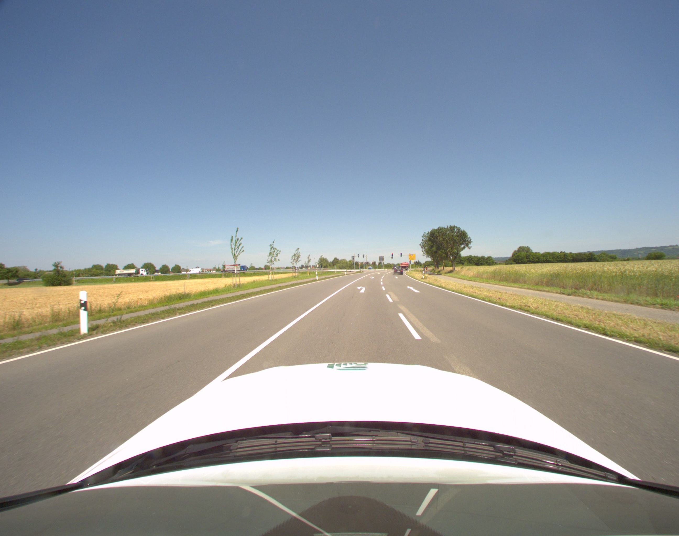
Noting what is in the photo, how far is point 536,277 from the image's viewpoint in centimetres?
1988

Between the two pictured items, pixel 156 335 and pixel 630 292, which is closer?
pixel 156 335

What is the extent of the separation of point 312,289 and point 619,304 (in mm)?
15541

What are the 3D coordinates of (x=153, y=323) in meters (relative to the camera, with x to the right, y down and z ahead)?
(-5.40, 1.60, 7.21)

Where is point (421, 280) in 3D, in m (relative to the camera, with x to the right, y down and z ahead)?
(8.40, 1.53, 27.65)

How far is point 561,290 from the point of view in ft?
48.1

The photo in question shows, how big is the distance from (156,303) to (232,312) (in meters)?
10.8

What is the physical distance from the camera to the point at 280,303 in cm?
1118

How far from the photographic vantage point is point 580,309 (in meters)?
8.67

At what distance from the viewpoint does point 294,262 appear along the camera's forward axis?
56.8 metres

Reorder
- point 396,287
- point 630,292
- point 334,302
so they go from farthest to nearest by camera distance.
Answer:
point 396,287
point 630,292
point 334,302

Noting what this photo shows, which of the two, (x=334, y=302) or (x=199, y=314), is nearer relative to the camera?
(x=199, y=314)

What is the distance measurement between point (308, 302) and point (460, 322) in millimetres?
6427

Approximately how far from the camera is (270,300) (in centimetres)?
1202

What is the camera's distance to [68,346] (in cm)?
507

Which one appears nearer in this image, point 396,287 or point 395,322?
point 395,322

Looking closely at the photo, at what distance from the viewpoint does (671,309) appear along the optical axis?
8964mm

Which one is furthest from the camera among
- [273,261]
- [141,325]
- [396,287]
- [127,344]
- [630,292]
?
[273,261]

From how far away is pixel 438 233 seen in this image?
49216 millimetres

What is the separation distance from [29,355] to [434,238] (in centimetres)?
5203

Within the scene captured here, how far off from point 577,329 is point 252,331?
781 centimetres

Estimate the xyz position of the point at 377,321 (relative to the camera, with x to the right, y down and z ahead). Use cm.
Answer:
(93, 152, 711)

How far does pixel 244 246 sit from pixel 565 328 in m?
26.6
